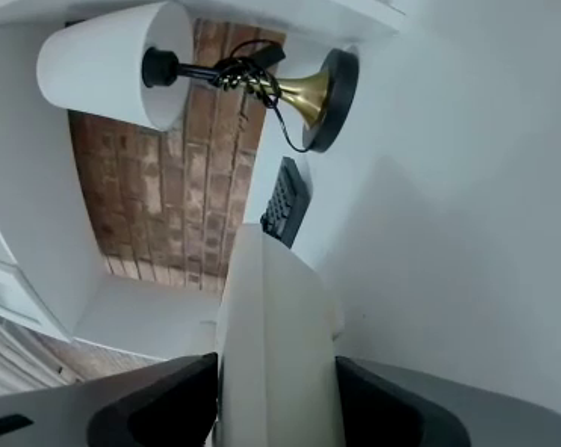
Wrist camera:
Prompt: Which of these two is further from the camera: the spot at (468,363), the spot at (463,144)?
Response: the spot at (463,144)

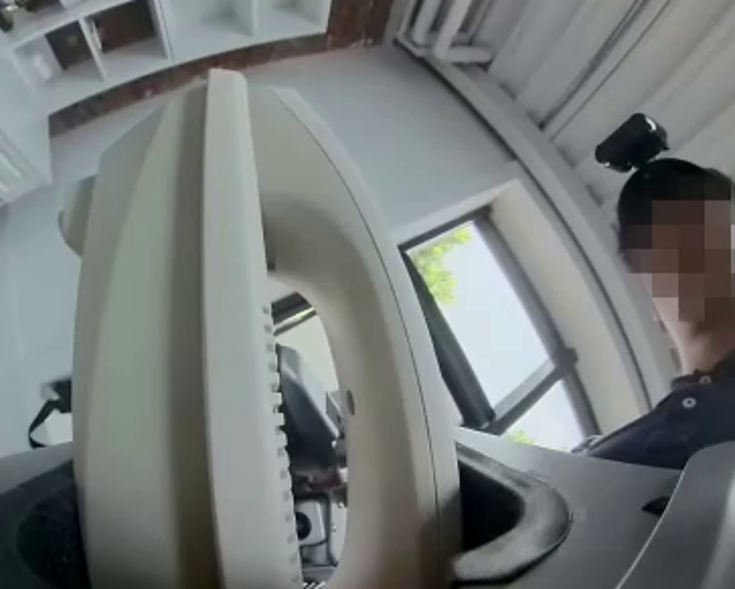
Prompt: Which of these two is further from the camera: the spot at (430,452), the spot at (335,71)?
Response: the spot at (335,71)

